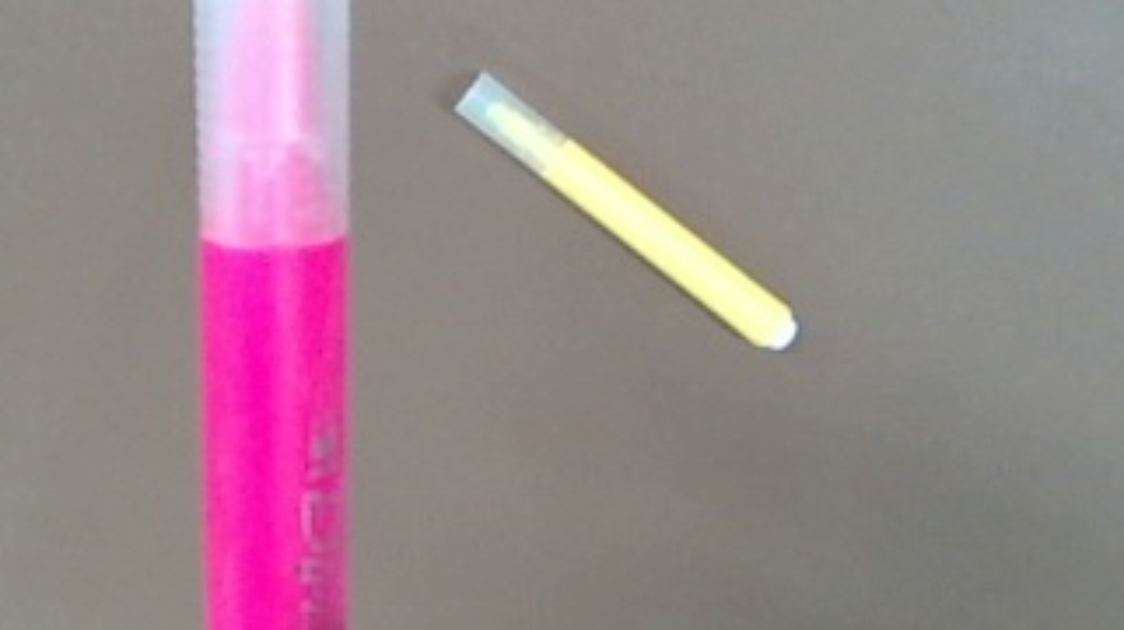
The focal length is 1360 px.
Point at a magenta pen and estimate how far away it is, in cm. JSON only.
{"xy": [271, 484], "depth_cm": 13.9}
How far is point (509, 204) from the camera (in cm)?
44.2
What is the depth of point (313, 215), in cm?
13.4
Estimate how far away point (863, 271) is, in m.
0.44
